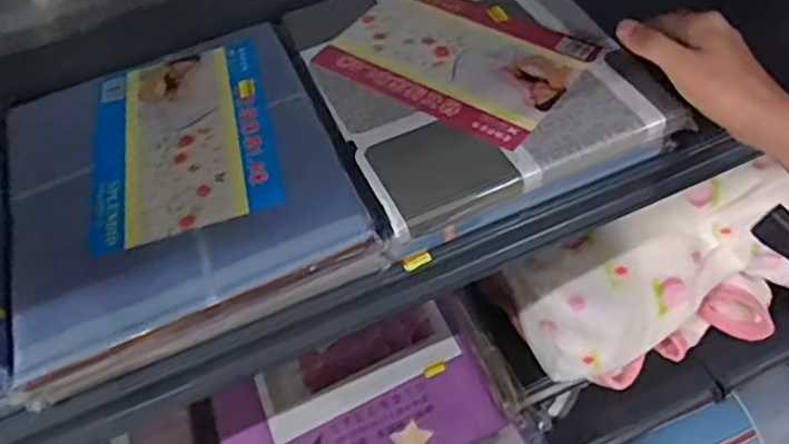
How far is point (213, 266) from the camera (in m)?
0.522
